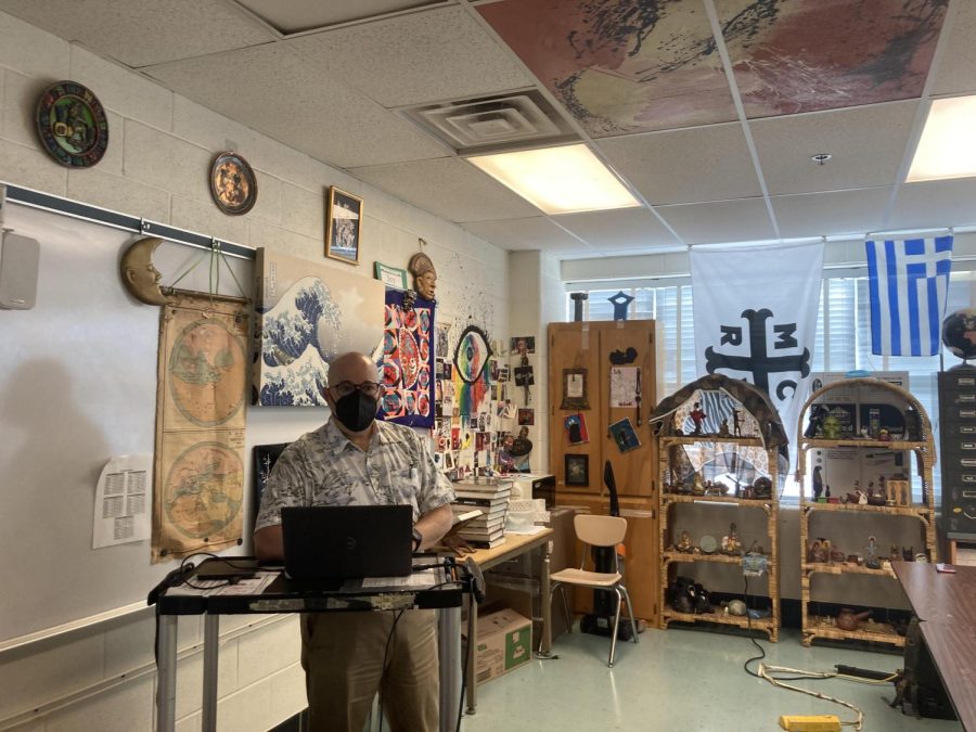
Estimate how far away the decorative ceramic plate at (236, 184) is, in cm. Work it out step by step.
Opposite edges: (233, 151), (233, 216)
Actual size: about 26.2 cm
Apparent size = 216 - 151 = 65 px
Focal length: about 730 px
Distance = focal length * actual size / apparent size = 730 * 26.2 / 65 = 294.2 cm
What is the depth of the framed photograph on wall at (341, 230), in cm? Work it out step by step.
Opposite edges: (344, 190), (342, 262)
Actual size: about 35.6 cm
Apparent size = sqrt((344 - 342)^2 + (262 - 190)^2) = 72 px
Distance = focal length * actual size / apparent size = 730 * 35.6 / 72 = 360.9 cm
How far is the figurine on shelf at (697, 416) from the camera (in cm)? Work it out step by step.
Opposite edges: (695, 402), (700, 435)
Actual size: about 23.6 cm
Apparent size = sqrt((700 - 695)^2 + (435 - 402)^2) = 33 px
Distance = focal length * actual size / apparent size = 730 * 23.6 / 33 = 522.1 cm
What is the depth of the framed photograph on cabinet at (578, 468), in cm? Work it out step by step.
Opposite edges: (576, 454), (576, 487)
Actual size: about 24.7 cm
Apparent size = 487 - 454 = 33 px
Distance = focal length * actual size / apparent size = 730 * 24.7 / 33 = 546.4 cm
